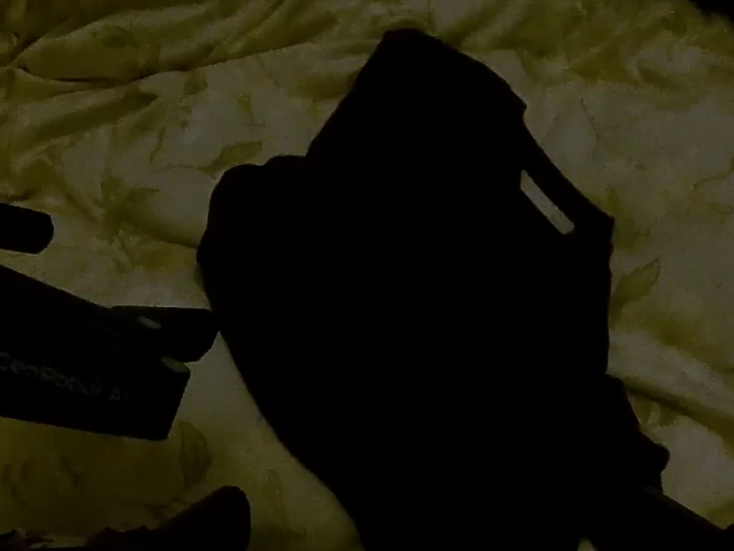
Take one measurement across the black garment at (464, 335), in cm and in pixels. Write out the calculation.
Actual size ≈ 22.8 cm
Endpoints: (280, 437), (609, 256)
Size in the image = √((609 − 280)² + (437 − 256)²) = 376 px
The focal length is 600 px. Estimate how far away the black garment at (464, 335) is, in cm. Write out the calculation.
Depth = focal length × actual size / size in the image = 600 × 22.8 / 376 = 36.4 cm
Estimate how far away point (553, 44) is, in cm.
41.5
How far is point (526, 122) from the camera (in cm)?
40.3
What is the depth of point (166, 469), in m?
0.33
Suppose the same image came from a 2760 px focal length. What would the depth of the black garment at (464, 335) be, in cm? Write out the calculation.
Depth = focal length × actual size / size in the image = 2760 × 22.8 / 376 = 167.4 cm
